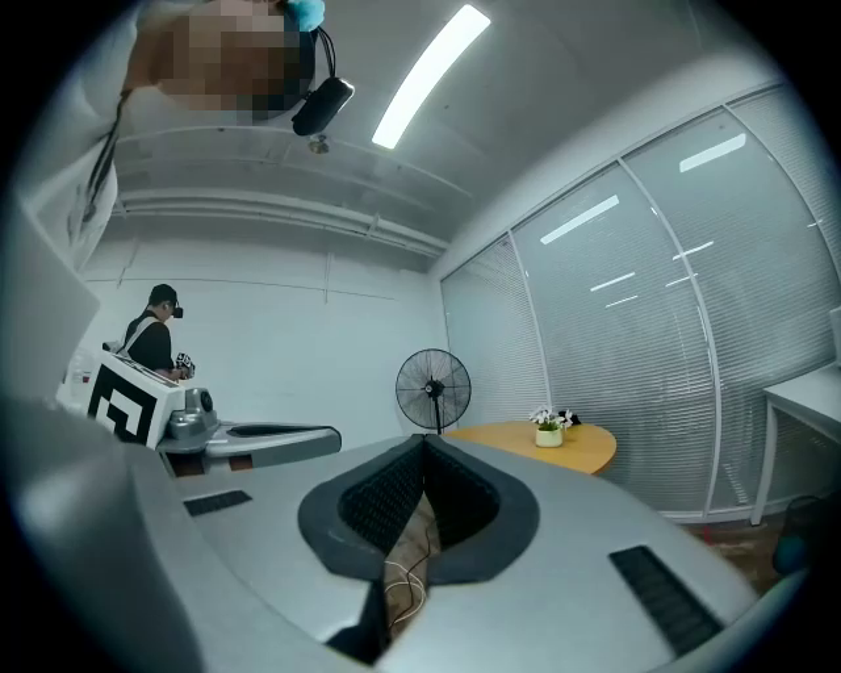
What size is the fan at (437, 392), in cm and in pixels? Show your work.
Actual span ≈ 77.7 cm
Endpoints: (406, 361), (460, 416)
Span in pixels = √((460 − 406)² + (416 − 361)²) = 77 px
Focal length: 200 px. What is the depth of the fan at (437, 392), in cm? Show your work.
Depth = focal length × actual span / span in pixels = 200 × 77.7 / 77 = 201.8 cm
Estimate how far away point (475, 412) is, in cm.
192.5
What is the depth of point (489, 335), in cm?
185.7
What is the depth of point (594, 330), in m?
1.078
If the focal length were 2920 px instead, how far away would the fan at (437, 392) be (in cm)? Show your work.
Depth = focal length × actual span / span in pixels = 2920 × 77.7 / 77 = 2946.5 cm
